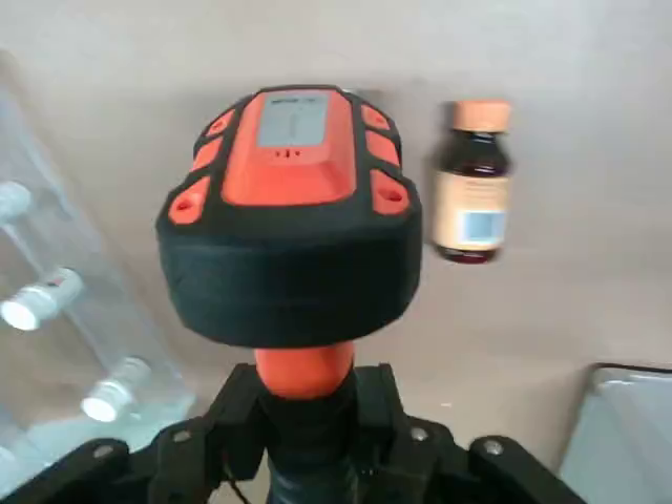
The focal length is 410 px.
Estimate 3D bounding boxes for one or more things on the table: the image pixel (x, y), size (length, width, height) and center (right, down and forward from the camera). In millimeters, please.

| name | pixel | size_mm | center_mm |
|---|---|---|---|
| brown glass bottle | [471, 195] | [95, 42, 42] | [85, -46, 258] |

